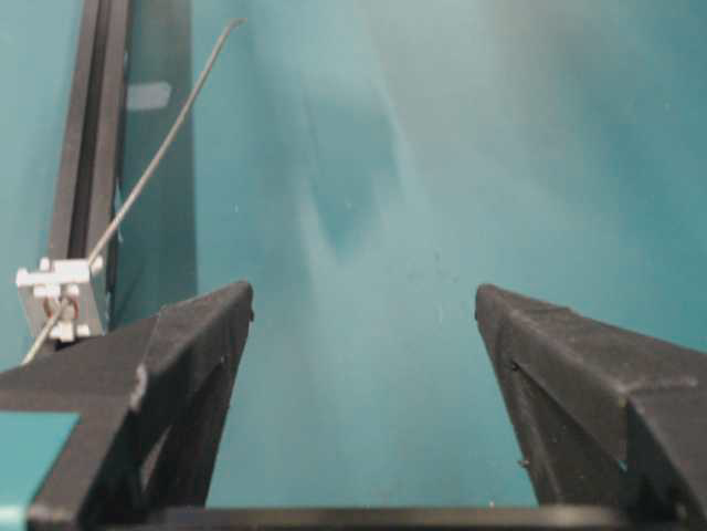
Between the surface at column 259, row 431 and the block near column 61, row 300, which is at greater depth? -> the surface at column 259, row 431
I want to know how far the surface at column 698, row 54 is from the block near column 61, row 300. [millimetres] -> I'd say 408 millimetres.
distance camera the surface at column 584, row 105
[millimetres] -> 391 millimetres or so.
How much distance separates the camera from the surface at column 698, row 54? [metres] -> It's about 0.442 metres away.
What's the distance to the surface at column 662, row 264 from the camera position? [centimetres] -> It's 32.3 centimetres away.
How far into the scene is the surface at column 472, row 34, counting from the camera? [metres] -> 0.420 metres from the camera.
